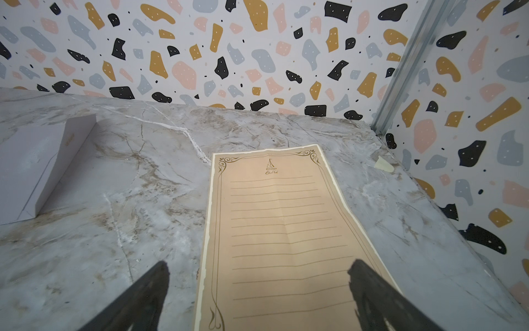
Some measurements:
In the picture, is moving to the small pale scrap located at <383, 165> from the centre a move away from or towards the right edge?
a. away from
b. towards
b
Hauling the small pale scrap located at <383, 165> over to the letter located at <280, 223>, which side of the small pale scrap located at <383, 165> is the leading side, left or right?
a. left
b. right
a
Reading the photo row by row from the top, which of the letter located at <280, 223> or the small pale scrap located at <383, 165> would you reach first?
a. the small pale scrap
b. the letter
a
With +z pointing forward from the camera, does the small pale scrap located at <383, 165> have the lesser z coordinate compared with the letter located at <280, 223>?
a. yes
b. no
b
